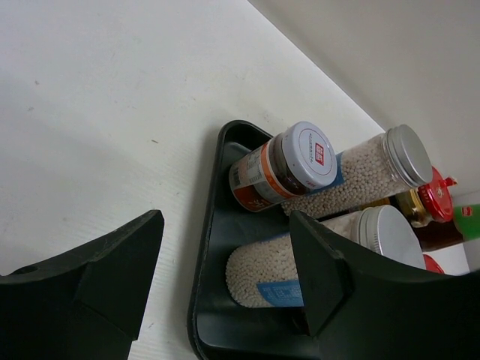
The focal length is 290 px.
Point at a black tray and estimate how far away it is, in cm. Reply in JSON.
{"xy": [226, 330], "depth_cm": 25.2}
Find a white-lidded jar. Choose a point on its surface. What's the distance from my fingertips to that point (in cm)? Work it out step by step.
Where the fingertips would meet: pixel (225, 216), depth: about 14.9 cm
White-lidded jar: pixel (294, 164), depth: about 24.0 cm
Ahead = object depth - fingertip depth = 24.0 - 14.9 = 9.1 cm
Right of the fingertips: about 5.4 cm
Down from the fingertips: about -3.3 cm
Distance = sqrt(ahead^2 + right^2 + down^2) = sqrt(9.1^2 + 5.4^2 + (-3.3)^2) = 11.1 cm
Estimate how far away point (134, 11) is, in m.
0.311
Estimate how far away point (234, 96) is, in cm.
36.5
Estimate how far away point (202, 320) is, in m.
0.243
